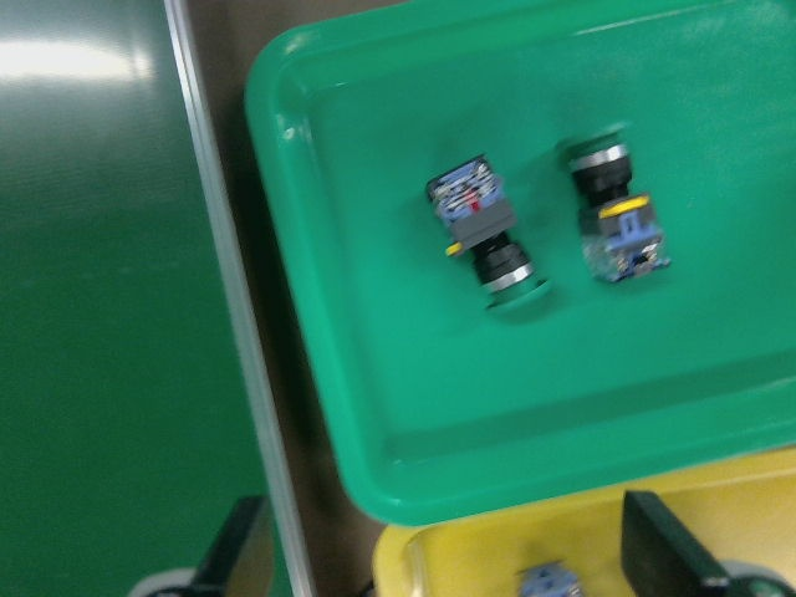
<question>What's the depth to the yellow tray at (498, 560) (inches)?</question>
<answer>13.4 inches</answer>
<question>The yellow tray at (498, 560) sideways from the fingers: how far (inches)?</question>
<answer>right 1.8 inches</answer>
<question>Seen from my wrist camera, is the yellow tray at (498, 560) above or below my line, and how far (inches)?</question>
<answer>down 4.5 inches</answer>
